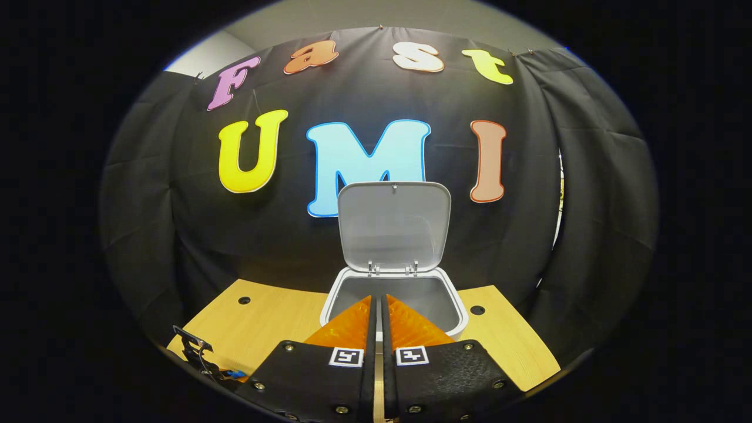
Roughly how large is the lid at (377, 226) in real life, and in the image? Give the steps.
True size: about 19.1 cm
Opposite edges: (339, 226), (447, 226)
Apparent size = 447 - 339 = 108 px
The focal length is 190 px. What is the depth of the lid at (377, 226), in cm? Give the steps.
Depth = focal length * true size / apparent size = 190 * 19.1 / 108 = 33.6 cm
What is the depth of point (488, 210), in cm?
53.0
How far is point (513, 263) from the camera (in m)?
0.58
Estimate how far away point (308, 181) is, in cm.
49.4
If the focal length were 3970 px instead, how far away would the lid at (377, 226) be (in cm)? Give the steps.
Depth = focal length * true size / apparent size = 3970 * 19.1 / 108 = 702.1 cm
